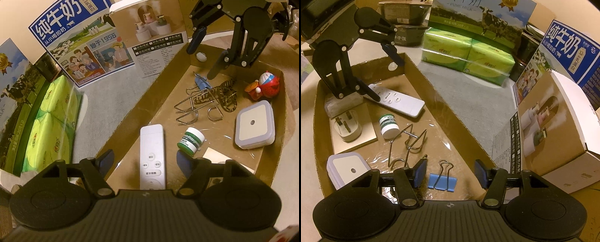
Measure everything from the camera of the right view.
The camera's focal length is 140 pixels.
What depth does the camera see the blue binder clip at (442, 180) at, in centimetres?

about 20.4 cm

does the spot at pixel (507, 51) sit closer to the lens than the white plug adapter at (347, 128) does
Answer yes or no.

no

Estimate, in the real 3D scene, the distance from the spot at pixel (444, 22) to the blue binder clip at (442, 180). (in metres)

about 0.413 m

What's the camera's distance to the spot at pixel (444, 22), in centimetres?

about 32.6 cm

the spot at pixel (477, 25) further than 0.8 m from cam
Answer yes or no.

no

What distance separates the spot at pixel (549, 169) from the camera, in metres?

about 0.107 m

